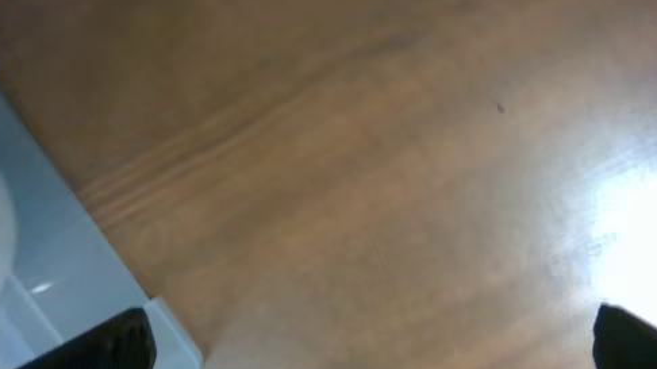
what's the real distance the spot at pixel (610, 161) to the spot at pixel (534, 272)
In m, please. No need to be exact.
About 0.10 metres apart.
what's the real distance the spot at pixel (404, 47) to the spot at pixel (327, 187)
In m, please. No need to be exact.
About 0.11 metres apart.
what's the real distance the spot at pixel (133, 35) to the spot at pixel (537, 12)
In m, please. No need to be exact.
About 0.28 metres apart.
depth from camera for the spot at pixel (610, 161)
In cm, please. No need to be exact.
Depth: 30 centimetres.
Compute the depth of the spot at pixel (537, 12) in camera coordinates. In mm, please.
That's 284 millimetres.
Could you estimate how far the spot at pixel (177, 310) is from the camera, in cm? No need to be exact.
36 centimetres.
